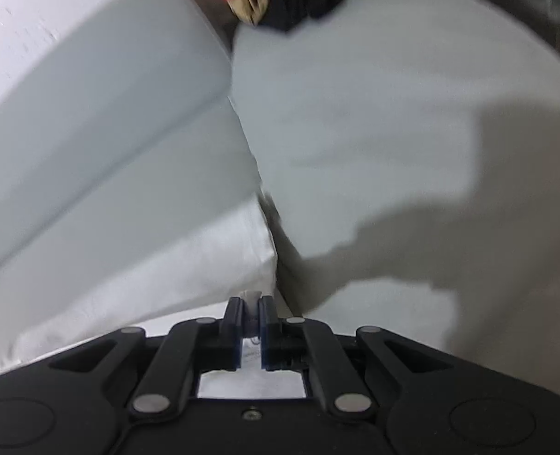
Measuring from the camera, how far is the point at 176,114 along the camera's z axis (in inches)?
19.73

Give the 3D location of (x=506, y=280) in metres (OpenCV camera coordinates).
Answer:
(0.116, 0.027, 0.148)

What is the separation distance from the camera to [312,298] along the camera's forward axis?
0.234 metres

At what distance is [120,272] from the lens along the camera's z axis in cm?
35.5

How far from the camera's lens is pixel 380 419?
55 millimetres

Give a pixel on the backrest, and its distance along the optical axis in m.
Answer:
(85, 112), 0.483 m

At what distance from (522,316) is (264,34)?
1.424ft

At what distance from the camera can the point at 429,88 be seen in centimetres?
22.1

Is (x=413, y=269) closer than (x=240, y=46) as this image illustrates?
Yes

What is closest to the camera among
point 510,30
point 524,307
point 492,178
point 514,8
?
point 524,307

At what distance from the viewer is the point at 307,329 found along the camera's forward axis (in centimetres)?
9.6

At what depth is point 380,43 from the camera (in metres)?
0.268

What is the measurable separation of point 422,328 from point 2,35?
0.796 m

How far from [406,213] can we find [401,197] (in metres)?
0.012

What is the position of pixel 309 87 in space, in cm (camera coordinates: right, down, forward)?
(3.0, -13.2, 30.9)

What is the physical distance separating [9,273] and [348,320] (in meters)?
0.661

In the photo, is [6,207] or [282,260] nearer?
[282,260]

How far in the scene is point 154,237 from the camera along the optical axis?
36.1cm
